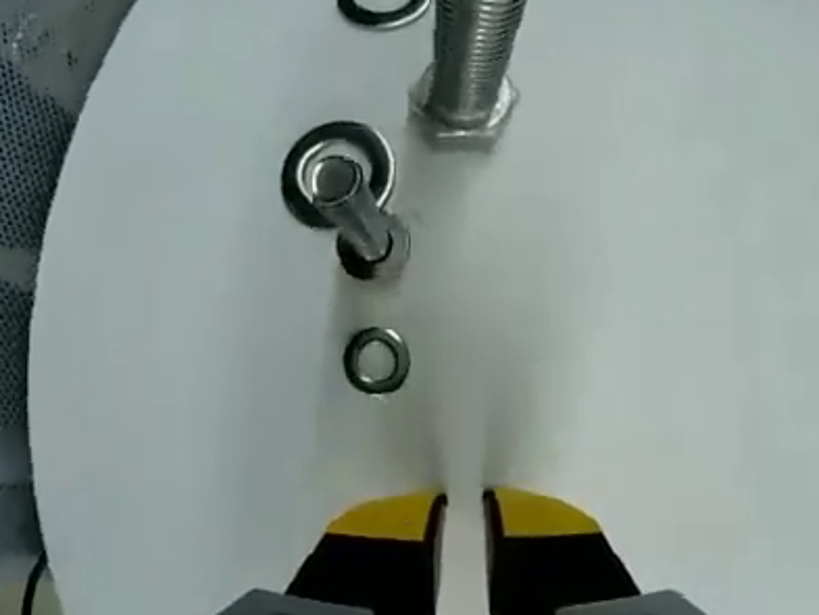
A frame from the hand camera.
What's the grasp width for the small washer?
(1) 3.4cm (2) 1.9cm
(2) 1.9cm
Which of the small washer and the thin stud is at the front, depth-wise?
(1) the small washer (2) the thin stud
(2) the thin stud
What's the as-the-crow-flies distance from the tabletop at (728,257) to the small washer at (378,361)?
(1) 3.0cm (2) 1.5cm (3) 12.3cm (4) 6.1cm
(3) 12.3cm
